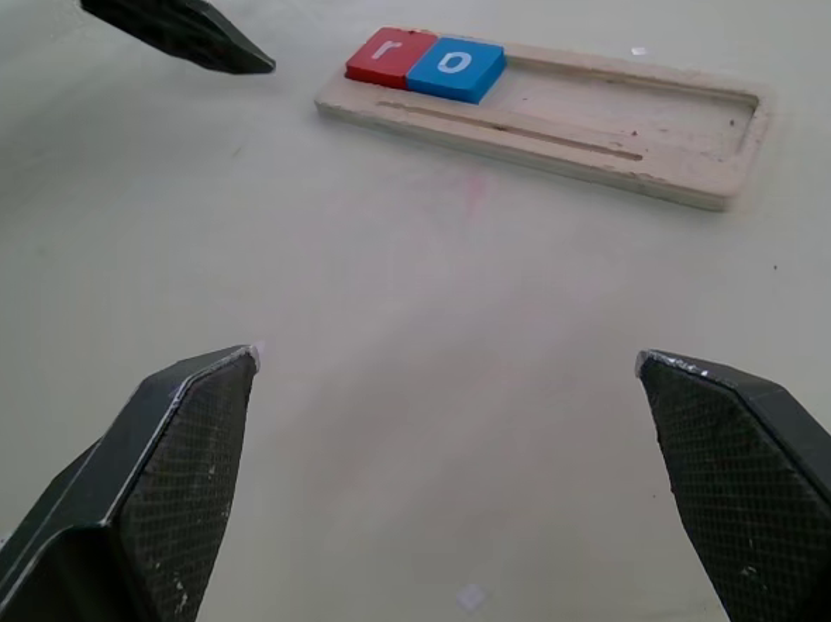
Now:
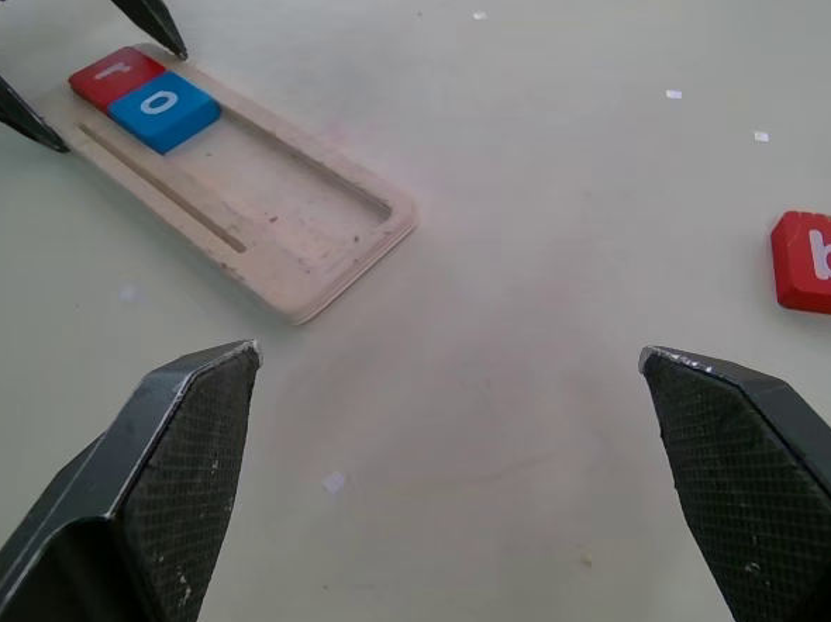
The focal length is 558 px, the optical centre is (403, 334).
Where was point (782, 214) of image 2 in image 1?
out of view
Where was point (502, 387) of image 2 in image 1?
hidden
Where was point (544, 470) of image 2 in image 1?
hidden
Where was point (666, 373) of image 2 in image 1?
on the gripper
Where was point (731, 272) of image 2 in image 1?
out of view
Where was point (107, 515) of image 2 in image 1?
on the gripper
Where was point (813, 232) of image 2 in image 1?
out of view
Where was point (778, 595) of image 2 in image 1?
on the gripper
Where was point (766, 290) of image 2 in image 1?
out of view
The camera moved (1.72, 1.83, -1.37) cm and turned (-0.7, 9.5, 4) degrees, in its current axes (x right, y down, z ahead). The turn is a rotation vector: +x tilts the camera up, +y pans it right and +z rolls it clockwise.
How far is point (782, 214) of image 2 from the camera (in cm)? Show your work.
In image 1: out of view, so can't triangulate
Depth by eye ≈ 16.6 cm
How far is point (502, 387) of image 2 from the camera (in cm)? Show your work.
In image 1: hidden, so can't triangulate
Depth by eye ≈ 15.3 cm
